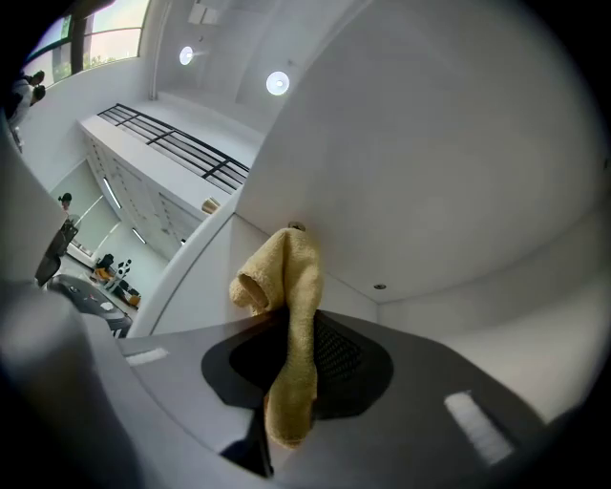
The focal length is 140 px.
Depth of the spot at pixel (423, 286) from the viewer? (Unit: metres) Round it. about 0.14 m
How far from the camera would you say the spot at pixel (217, 329) is? (Unit: metres) Round it. about 0.06 m
Can you measure the spot at pixel (259, 214) to the spot at pixel (330, 204)? (Unit: metres) Round it. about 0.06 m
Which is at a greater distance from the camera, the spot at pixel (259, 214) or the spot at pixel (330, 204)? the spot at pixel (259, 214)
